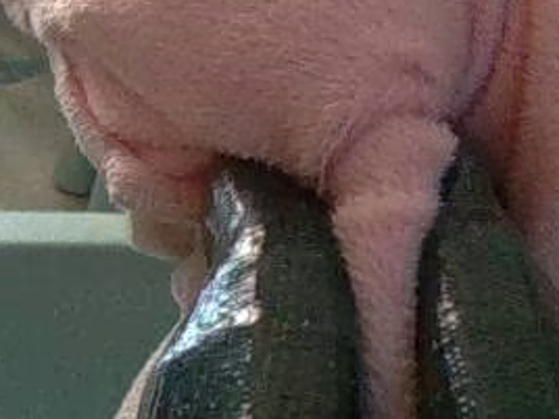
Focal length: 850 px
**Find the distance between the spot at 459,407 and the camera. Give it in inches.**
2.4 in

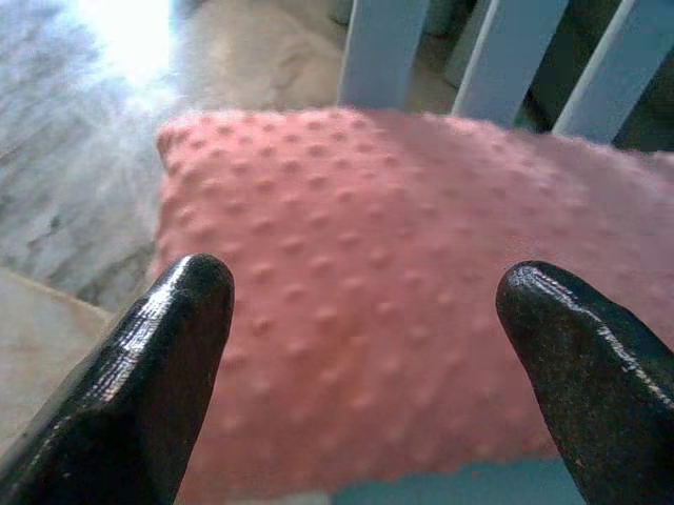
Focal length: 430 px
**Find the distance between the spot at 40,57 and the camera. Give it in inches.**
33.1 in

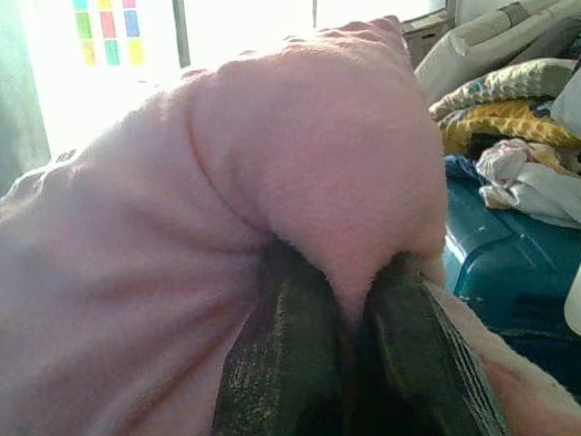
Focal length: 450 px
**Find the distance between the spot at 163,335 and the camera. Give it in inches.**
3.4 in

